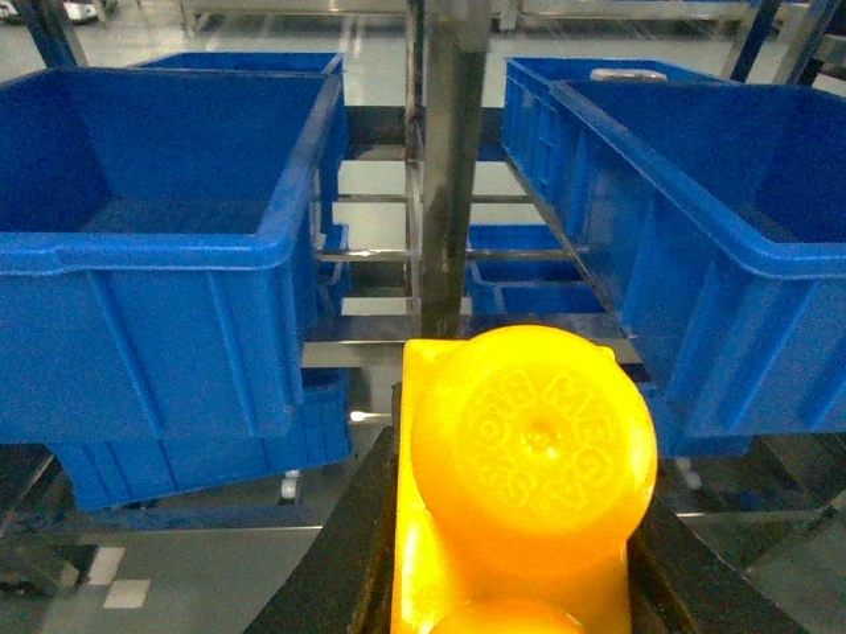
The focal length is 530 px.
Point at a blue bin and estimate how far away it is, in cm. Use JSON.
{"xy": [160, 311], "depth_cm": 31.4}
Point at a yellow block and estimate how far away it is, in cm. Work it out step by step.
Location: (529, 443)
Endpoints: (398, 476), (654, 489)
Span in the image = √((654 − 398)² + (489 − 476)²) = 256 px
Physical span ≈ 3.2 cm
Distance = focal length × physical span ÷ span in the image = 530 × 3.2 ÷ 256 = 6.6 cm
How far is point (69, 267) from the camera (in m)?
0.28
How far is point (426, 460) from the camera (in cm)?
6.8
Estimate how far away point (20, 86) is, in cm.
59.1
